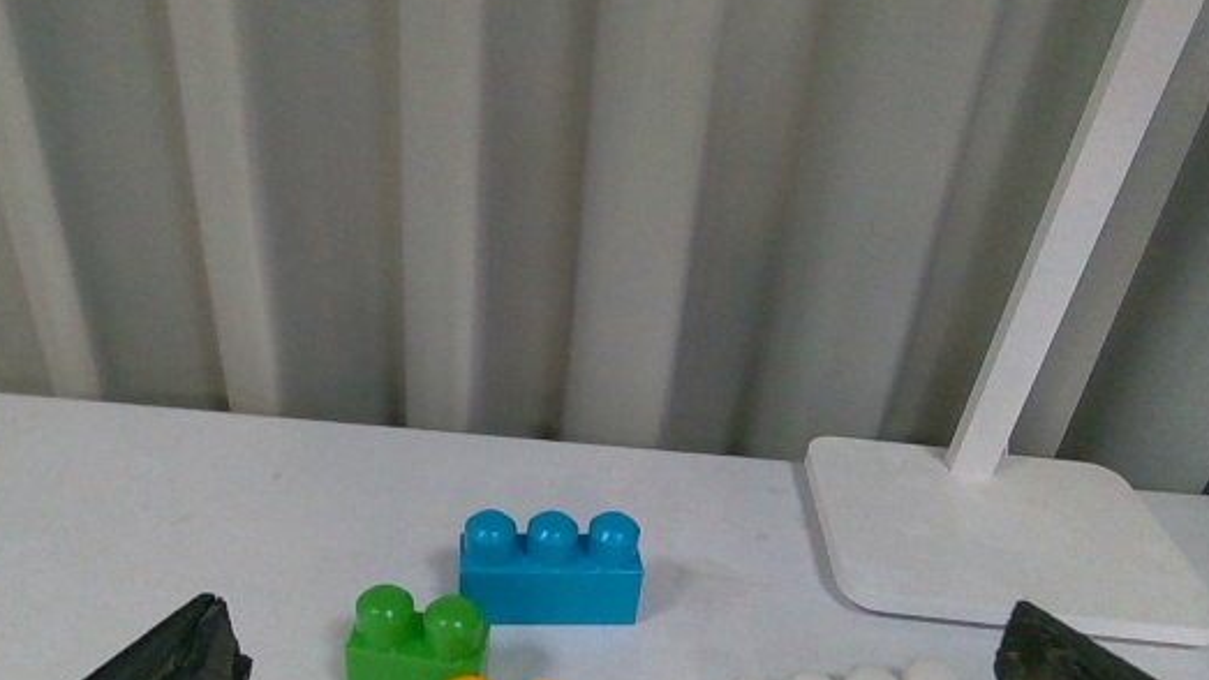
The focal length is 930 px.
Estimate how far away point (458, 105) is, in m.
0.575
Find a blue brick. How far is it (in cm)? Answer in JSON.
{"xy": [551, 572], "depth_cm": 48.4}
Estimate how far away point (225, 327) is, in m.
0.672
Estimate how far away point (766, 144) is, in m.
0.608
